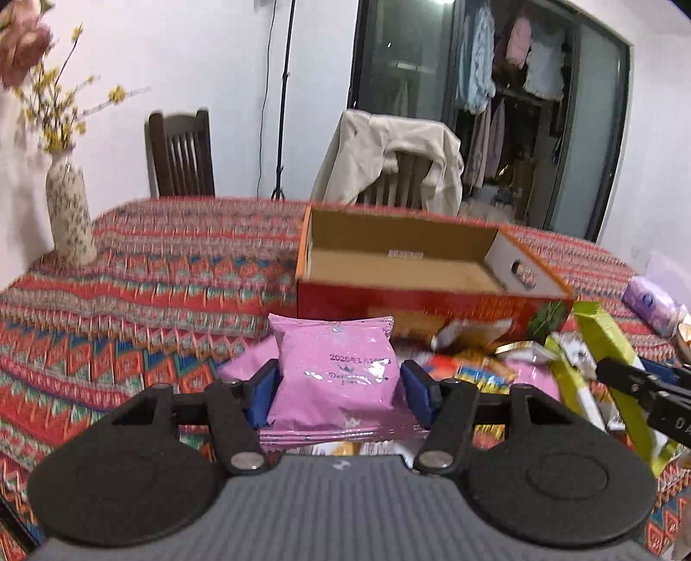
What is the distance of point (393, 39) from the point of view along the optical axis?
1.585 metres

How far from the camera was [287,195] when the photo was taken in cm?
186.1

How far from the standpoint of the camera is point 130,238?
0.485 meters

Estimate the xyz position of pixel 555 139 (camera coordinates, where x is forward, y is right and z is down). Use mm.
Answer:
(2831, 2446, -1704)

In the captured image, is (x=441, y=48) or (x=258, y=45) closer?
(x=258, y=45)

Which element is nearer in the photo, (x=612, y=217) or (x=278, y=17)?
(x=278, y=17)

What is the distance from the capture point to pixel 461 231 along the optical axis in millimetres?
497

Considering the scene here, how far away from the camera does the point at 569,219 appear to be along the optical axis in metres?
2.198

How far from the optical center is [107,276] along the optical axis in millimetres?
363

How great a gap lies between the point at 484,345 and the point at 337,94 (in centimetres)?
182.1

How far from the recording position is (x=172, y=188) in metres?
0.805

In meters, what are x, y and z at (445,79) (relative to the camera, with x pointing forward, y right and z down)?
(1.690, 0.662, -1.338)

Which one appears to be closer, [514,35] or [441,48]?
[441,48]

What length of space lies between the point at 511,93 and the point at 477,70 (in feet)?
2.841

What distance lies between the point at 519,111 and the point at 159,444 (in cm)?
407.4

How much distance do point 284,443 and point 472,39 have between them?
2897 millimetres

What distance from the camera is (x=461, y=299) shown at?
29.3 cm

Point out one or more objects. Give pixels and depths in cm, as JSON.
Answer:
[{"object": "patterned tablecloth", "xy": [173, 280], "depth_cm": 38.3}, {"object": "open red cardboard box", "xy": [432, 301], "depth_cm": 29.2}, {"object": "pink snack packet", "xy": [335, 345], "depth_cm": 14.5}, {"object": "flower vase", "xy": [69, 215], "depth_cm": 33.8}]
